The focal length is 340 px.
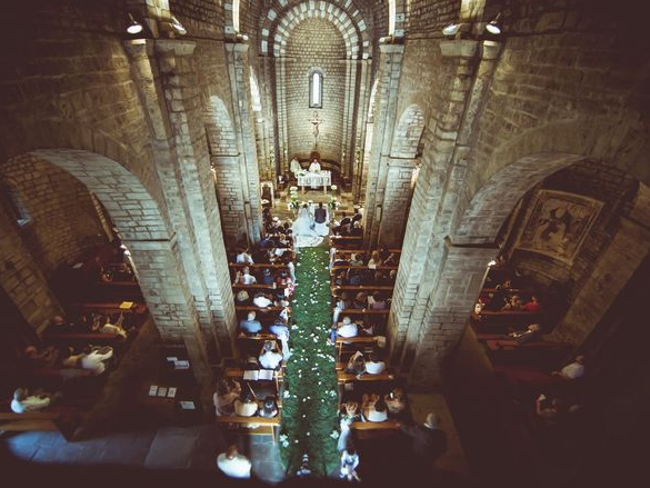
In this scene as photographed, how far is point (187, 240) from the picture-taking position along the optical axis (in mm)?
5423

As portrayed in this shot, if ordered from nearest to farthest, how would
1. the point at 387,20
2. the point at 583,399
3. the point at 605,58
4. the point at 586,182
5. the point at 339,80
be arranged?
the point at 605,58
the point at 583,399
the point at 586,182
the point at 387,20
the point at 339,80

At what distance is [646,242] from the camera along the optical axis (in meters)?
6.21

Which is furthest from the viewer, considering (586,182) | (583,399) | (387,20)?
(387,20)

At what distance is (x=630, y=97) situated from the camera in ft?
8.19

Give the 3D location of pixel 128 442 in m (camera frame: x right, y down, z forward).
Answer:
(-3.29, 3.33, 5.45)

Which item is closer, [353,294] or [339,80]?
[353,294]

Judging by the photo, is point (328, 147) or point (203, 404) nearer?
point (203, 404)

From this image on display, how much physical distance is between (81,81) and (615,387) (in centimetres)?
827

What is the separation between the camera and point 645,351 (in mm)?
5278

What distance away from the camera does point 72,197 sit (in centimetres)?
945

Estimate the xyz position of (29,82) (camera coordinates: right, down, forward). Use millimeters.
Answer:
(-2376, -1292, 2675)

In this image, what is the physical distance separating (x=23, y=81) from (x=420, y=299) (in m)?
5.61

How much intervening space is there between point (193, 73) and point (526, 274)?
9.79 m

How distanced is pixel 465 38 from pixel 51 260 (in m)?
10.5

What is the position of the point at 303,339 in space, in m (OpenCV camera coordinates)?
(-0.49, 2.20, 7.62)

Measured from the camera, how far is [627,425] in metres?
4.47

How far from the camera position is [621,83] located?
2.56m

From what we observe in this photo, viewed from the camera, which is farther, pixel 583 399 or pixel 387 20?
pixel 387 20

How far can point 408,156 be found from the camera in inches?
365

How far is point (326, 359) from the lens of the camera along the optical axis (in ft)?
23.4

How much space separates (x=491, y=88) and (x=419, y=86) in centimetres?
339

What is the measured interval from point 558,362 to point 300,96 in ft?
46.7
